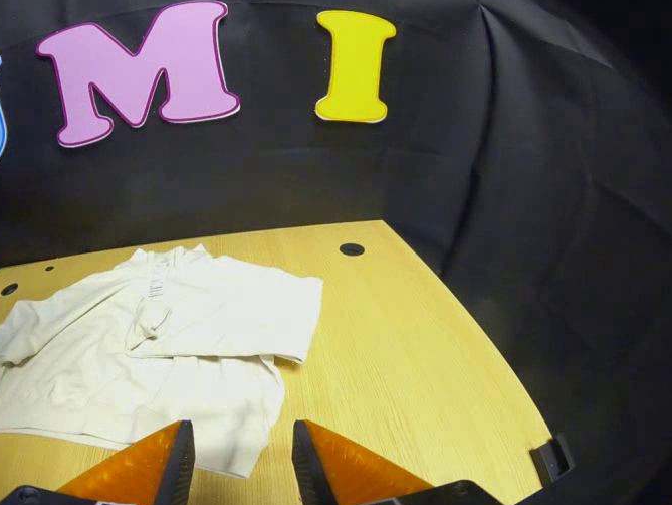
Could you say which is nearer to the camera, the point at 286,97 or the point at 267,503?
the point at 267,503

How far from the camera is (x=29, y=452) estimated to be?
18.7 cm

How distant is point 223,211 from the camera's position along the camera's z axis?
2.304 ft

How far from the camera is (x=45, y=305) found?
45.2 centimetres

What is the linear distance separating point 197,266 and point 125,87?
17.33 inches

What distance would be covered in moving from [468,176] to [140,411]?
2.926 feet

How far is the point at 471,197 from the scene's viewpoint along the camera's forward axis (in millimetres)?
793

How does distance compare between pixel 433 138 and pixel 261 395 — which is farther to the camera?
pixel 433 138

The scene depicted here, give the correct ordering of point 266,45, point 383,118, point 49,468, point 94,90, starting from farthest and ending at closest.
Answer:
1. point 383,118
2. point 266,45
3. point 94,90
4. point 49,468

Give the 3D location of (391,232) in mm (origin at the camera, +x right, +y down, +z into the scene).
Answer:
(143, -57, 820)

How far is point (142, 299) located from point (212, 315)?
0.529ft

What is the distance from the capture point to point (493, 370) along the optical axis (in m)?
0.428

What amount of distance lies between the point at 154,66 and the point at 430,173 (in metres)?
0.685

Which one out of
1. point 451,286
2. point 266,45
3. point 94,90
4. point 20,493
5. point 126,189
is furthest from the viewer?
point 451,286

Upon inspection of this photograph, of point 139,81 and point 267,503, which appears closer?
point 267,503

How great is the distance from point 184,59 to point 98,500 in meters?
0.659

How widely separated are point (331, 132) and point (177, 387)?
2.032 feet

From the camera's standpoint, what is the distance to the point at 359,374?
415mm

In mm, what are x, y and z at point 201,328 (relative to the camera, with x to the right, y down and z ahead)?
(-201, 131, 449)

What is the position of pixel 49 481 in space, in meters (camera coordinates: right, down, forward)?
(-0.299, 0.302, 0.166)

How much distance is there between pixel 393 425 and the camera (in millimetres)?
342

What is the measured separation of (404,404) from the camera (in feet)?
1.217

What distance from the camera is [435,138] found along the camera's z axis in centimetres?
74.6
